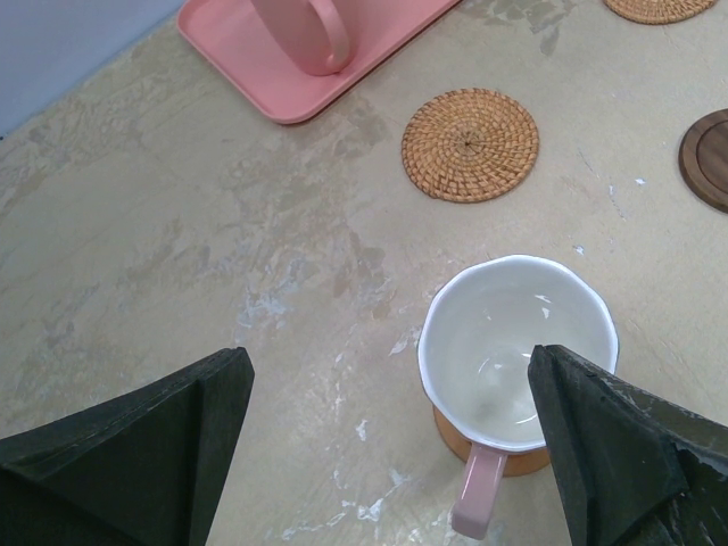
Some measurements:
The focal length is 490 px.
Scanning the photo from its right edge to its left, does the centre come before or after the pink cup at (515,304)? after
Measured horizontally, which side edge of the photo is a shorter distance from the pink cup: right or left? right
